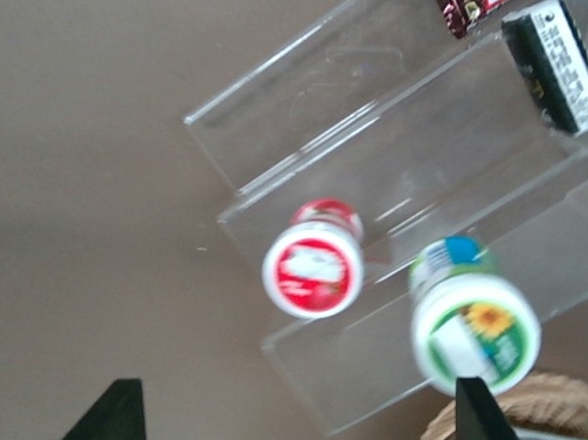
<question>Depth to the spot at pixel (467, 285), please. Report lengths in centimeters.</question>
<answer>23.4 cm, roughly.</answer>
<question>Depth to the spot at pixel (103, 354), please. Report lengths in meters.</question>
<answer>It's 0.546 m away.</answer>
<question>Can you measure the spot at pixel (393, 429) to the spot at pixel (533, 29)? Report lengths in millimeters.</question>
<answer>Roughly 396 mm in a straight line.</answer>
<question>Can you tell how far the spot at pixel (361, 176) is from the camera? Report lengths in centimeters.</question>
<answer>The spot at pixel (361, 176) sits about 45.6 cm away.</answer>
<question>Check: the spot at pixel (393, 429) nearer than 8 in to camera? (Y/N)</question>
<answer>N.</answer>
